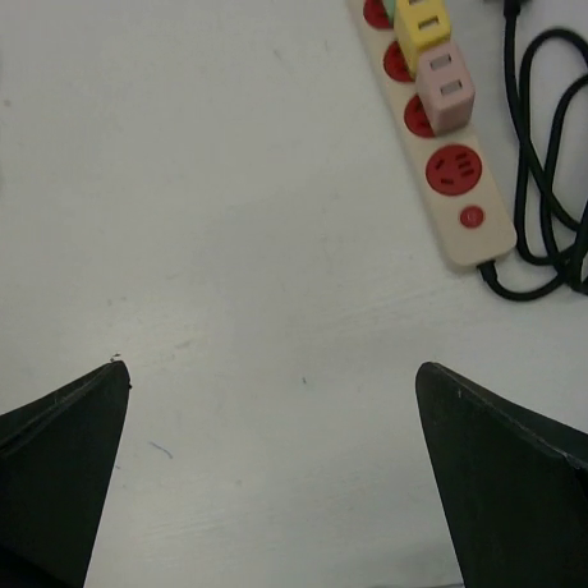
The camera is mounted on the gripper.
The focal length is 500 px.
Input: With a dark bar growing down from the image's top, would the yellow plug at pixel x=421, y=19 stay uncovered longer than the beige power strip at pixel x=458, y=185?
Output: No
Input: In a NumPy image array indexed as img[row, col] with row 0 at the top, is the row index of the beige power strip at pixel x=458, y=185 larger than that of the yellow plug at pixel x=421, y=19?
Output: Yes
